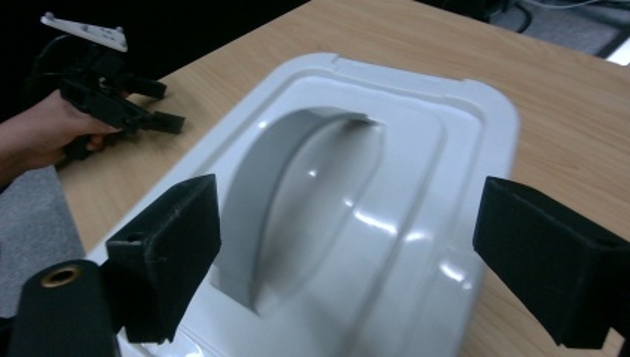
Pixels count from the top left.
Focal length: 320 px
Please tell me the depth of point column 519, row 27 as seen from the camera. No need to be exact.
146 cm
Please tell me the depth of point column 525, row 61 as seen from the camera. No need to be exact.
41 cm
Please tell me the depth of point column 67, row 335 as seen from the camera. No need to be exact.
5 cm
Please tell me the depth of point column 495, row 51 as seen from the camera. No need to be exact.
44 cm
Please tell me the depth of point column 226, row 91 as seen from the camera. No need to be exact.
47 cm
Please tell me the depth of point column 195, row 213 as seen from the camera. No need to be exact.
8 cm
